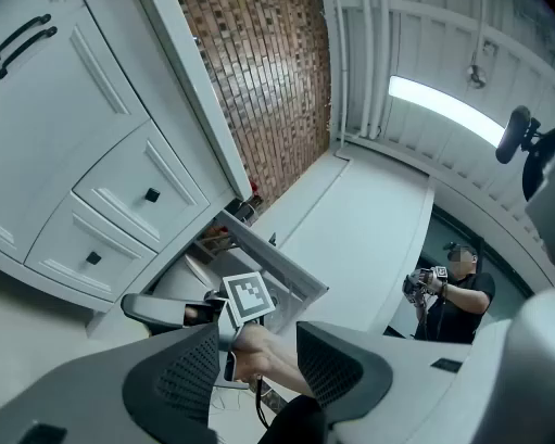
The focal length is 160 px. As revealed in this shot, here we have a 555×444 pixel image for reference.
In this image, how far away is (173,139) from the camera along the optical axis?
30.4 centimetres

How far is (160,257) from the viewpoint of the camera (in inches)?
16.36

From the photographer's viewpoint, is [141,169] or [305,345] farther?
[141,169]

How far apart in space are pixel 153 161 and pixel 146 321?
0.324 metres

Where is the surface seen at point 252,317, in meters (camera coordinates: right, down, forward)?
(-0.030, 0.121, 0.184)

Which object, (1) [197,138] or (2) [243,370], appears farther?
(1) [197,138]

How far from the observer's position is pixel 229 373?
0.482 ft

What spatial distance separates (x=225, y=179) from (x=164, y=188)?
17.7 centimetres

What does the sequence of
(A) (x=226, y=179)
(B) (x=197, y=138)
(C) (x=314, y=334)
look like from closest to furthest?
1. (C) (x=314, y=334)
2. (B) (x=197, y=138)
3. (A) (x=226, y=179)

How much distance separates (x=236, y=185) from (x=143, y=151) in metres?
0.262

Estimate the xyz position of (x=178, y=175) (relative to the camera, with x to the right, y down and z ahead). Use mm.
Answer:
(-239, -120, 358)

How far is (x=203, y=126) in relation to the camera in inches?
13.32

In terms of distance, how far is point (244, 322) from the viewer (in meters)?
0.184

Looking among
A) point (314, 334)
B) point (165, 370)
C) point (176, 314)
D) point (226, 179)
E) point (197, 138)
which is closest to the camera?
point (165, 370)

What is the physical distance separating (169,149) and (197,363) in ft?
1.301

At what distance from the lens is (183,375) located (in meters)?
0.051

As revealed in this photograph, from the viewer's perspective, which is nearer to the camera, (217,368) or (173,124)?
(217,368)

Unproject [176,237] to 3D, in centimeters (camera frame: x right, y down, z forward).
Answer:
(-30.3, 4.1, 43.8)

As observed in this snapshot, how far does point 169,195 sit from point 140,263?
221 mm

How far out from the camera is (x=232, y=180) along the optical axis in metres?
0.470

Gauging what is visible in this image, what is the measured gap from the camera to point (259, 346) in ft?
0.581

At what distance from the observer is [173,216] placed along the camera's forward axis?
15.84 inches

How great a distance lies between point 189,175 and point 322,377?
45.4 centimetres
